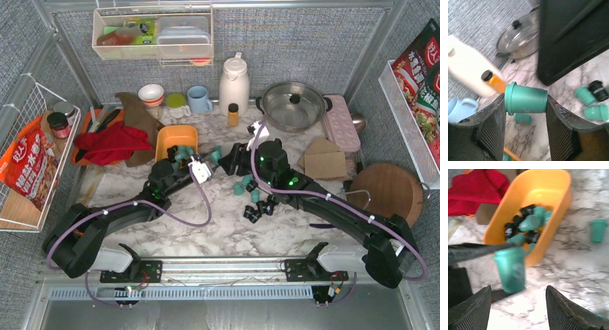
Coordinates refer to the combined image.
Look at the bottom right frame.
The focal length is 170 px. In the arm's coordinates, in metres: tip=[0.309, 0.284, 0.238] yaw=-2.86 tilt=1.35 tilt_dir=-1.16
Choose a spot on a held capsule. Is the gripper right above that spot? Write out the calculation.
Held capsule: at (510, 270)
Where the gripper would land: (573, 321)
Gap right in the picture ≈ -0.013 m
Gap up in the picture ≈ 0.029 m
Picture right, in the arm's axes = (cos(yaw), sin(yaw)) = (cos(-2.86), sin(-2.86)) = (-0.961, -0.278)
Picture up, in the arm's axes = (-sin(yaw), cos(yaw)) = (0.278, -0.961)
Move = gap right · picture right + gap up · picture up = -0.013 · (-0.961, -0.278) + 0.029 · (0.278, -0.961) = (0.021, -0.024) m
Goal = tip + move = (0.309, 0.284) + (0.021, -0.024) = (0.330, 0.260) m
Distance to move = √(0.021² + (-0.024)²) = 0.032 m
Lined up (within 0.02 m)? 0.032 ≥ 0.02, so no
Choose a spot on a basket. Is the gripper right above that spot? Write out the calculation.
Basket: at (552, 188)
Where the gripper would land: (573, 321)
Gap right in the picture ≈ -0.005 m
Gap up in the picture ≈ 0.333 m
Picture right, in the arm's axes = (cos(yaw), sin(yaw)) = (cos(-2.86), sin(-2.86)) = (-0.961, -0.278)
Picture up, in the arm's axes = (-sin(yaw), cos(yaw)) = (0.278, -0.961)
Move = gap right · picture right + gap up · picture up = -0.005 · (-0.961, -0.278) + 0.333 · (0.278, -0.961) = (0.097, -0.319) m
Goal = tip + move = (0.309, 0.284) + (0.097, -0.319) = (0.406, -0.035) m
Distance to move = √(0.097² + (-0.319)²) = 0.333 m
Lined up (within 0.02 m)? 0.333 ≥ 0.02, so no
